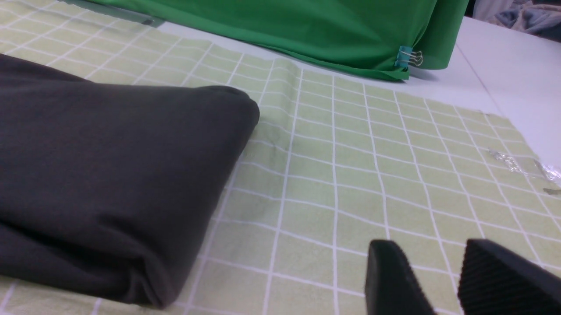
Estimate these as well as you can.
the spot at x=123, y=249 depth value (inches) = 9
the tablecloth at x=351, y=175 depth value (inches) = 16
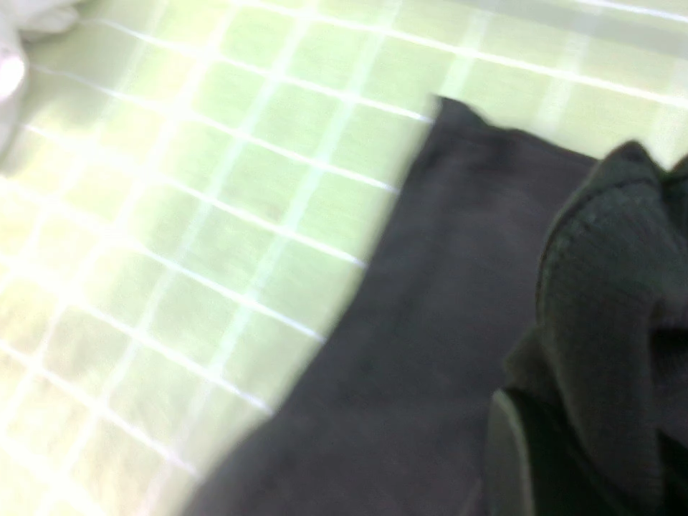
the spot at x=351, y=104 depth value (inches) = 14
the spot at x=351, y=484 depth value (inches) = 10
